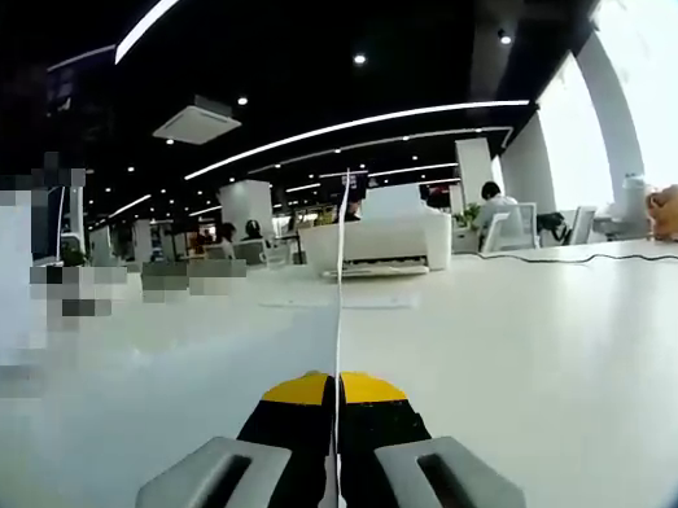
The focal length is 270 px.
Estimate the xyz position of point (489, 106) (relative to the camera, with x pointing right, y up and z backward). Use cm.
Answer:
(258.6, 249.4, -364.6)

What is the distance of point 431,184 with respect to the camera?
5.516 metres

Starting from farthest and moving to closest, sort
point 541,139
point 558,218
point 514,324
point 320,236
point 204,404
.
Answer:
point 541,139
point 558,218
point 320,236
point 514,324
point 204,404

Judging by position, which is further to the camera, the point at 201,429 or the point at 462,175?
the point at 462,175

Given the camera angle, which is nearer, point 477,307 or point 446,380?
point 446,380

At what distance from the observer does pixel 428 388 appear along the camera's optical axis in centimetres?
18.7

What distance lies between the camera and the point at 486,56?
2.259 meters

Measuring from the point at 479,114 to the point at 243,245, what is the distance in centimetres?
448.2

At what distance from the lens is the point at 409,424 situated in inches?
2.74

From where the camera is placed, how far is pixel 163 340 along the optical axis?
0.335 m

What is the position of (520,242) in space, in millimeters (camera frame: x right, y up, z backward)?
(1727, 99, -2182)

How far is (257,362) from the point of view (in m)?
0.266

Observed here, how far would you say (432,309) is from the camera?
386mm

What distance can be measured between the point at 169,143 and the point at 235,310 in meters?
4.388

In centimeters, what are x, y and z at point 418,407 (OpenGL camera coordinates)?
(5.6, -10.8, -16.5)

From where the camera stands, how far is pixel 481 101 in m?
3.272

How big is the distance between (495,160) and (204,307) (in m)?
6.963

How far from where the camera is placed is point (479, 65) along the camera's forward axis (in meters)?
2.479

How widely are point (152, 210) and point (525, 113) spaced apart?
7.740 meters

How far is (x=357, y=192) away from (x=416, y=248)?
2672 mm

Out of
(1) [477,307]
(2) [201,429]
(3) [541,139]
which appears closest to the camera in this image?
(2) [201,429]

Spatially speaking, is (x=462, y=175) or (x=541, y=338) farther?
(x=462, y=175)

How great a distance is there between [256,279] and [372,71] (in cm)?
313.7
